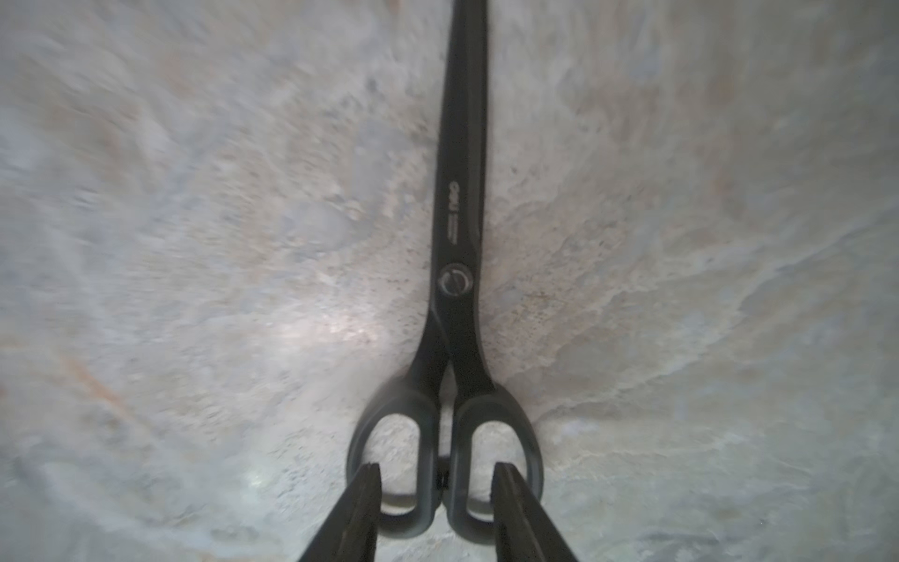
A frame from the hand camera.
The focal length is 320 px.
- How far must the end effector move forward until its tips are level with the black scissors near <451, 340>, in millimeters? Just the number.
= 18
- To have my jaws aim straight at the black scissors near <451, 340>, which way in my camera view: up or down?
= up
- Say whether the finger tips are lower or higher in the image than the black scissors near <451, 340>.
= lower
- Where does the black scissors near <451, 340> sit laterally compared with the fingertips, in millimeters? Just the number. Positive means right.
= +3
